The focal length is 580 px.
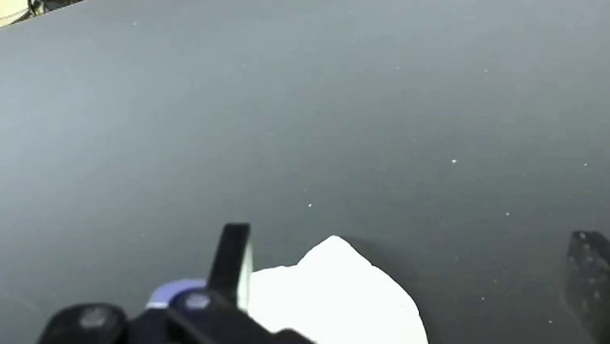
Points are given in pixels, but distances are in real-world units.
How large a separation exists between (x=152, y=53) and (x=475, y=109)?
0.268 m

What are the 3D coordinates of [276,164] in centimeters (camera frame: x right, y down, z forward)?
(-2.3, -0.6, 48.3)

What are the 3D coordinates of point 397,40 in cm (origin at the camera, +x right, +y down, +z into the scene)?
(7.4, -10.5, 47.1)

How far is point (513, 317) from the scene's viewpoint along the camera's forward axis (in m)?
0.475

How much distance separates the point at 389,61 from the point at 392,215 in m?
0.125

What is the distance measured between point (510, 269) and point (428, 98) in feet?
0.504

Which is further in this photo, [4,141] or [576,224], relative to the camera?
[4,141]

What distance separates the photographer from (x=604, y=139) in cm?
46.2

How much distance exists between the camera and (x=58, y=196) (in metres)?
0.500

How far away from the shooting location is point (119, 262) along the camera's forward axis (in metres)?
0.499

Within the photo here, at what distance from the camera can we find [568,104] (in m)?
0.463

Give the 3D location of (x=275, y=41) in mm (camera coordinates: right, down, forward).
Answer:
(-24, -107, 480)

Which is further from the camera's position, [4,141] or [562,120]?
[4,141]

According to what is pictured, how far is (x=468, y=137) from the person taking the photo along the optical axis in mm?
470

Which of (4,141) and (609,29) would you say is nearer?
(609,29)

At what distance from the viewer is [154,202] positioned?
19.42 inches

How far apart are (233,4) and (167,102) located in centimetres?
9.8

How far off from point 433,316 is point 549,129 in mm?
177

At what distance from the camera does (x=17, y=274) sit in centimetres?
50.7

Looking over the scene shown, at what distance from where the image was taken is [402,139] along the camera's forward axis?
47.3 cm

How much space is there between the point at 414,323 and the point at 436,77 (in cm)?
20.0
